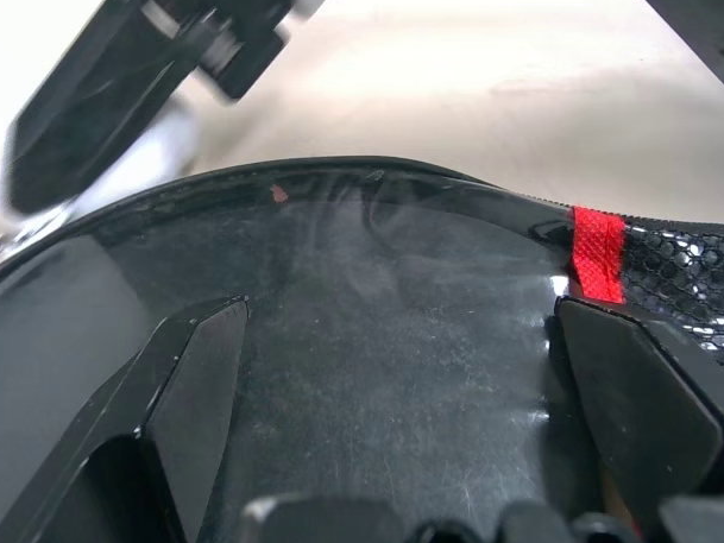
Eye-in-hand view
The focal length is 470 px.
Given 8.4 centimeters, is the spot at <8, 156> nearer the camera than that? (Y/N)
N
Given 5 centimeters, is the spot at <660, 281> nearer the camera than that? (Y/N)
N
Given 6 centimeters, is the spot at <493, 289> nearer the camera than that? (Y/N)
N
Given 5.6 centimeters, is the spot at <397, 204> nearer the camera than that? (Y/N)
N
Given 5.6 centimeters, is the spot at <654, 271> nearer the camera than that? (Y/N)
N
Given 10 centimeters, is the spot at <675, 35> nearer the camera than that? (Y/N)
N
